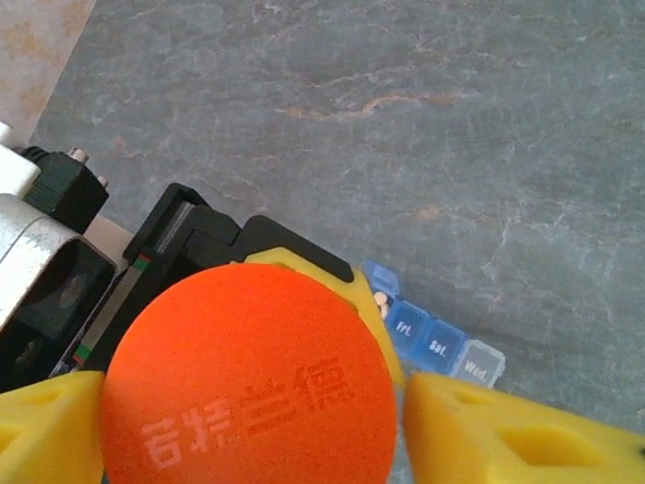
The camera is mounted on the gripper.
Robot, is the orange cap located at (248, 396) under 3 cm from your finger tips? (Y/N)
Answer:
Y.
